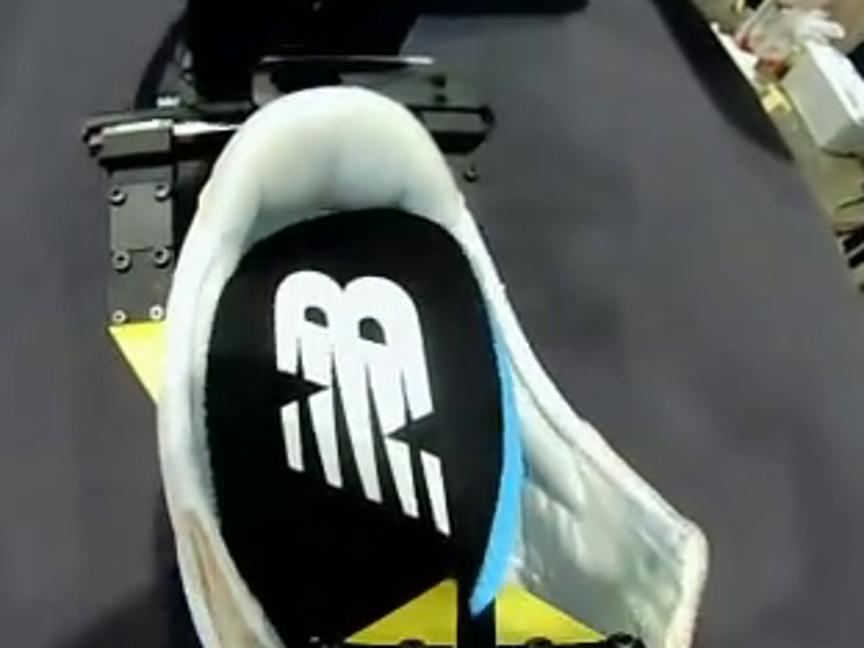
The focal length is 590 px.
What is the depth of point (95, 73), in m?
0.216
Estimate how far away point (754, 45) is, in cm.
186.8
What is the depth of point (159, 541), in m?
0.166
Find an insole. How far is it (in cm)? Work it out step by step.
Location: (364, 447)
Opposite edges: (210, 467), (506, 373)
Span in the image = sqrt((506 - 210)^2 + (467 - 373)^2) = 311 px
Actual span ≈ 6.0 cm
Depth = focal length * actual span / span in the image = 590 * 6.0 / 311 = 11.4 cm
